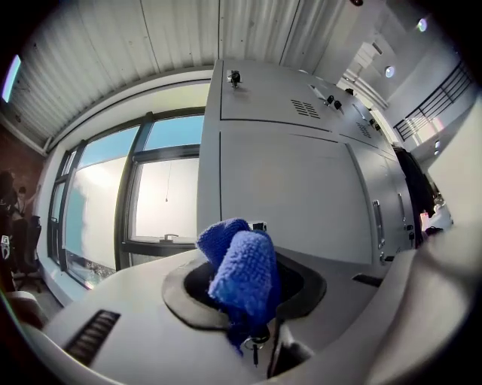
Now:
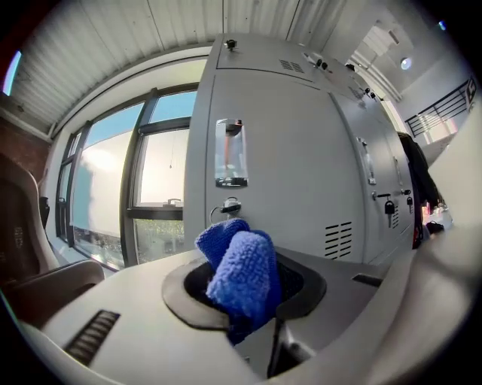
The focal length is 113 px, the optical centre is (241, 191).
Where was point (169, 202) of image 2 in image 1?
[166, 238]
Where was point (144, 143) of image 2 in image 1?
[139, 172]
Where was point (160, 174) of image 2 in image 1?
[155, 208]
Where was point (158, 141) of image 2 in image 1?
[153, 171]
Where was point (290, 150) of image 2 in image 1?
[313, 251]
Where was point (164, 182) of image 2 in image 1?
[160, 216]
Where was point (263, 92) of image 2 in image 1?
[282, 166]
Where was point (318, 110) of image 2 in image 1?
[338, 179]
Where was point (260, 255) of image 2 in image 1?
on the gripper
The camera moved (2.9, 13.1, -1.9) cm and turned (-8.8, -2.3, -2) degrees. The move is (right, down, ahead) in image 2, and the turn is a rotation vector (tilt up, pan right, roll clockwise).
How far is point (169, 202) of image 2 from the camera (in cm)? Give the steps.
In image 1: (166, 238)
Lens distortion: too large to triangulate
Depth ≈ 83.7 cm
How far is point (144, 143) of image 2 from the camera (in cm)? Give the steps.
In image 1: (139, 172)
Lens distortion: too large to triangulate
Depth ≈ 89.6 cm
